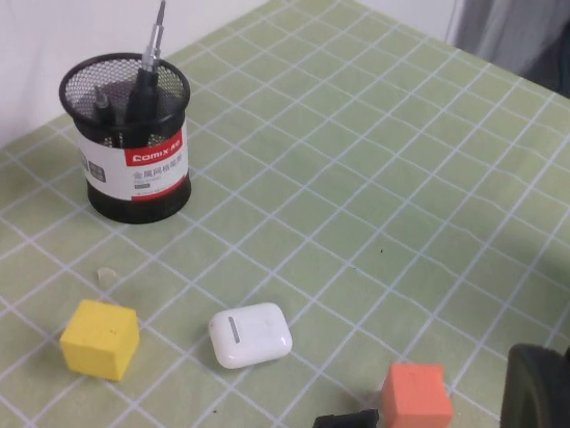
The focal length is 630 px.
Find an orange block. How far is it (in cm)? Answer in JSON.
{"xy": [414, 401], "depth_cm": 40.3}
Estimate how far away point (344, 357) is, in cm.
46.3
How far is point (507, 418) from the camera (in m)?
0.116
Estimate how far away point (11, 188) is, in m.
0.539
